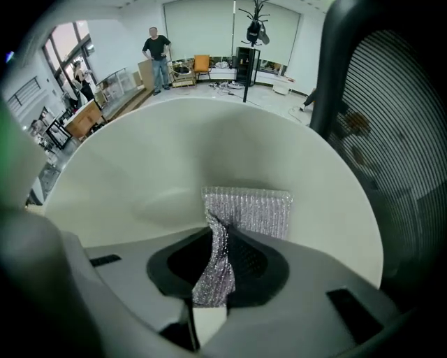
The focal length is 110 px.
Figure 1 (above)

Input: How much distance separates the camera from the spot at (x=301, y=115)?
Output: Approximately 177cm.
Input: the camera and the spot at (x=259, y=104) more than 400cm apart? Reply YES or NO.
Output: NO.
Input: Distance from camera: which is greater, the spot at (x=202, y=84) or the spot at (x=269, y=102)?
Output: The spot at (x=202, y=84).
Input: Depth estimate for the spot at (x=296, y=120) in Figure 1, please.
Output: Approximately 165cm.
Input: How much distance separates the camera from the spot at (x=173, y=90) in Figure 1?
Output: Approximately 222cm.
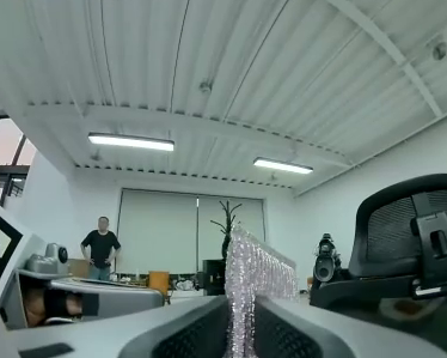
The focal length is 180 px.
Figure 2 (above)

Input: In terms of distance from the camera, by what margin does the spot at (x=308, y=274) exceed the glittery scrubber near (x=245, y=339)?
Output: Approximately 364cm.
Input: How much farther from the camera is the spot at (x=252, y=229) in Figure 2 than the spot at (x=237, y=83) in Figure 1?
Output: 210cm.
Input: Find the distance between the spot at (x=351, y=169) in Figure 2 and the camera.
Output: Approximately 325cm.
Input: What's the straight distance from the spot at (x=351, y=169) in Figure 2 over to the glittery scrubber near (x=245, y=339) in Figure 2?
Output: Approximately 415cm.
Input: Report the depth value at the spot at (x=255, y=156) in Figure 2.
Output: Approximately 340cm.
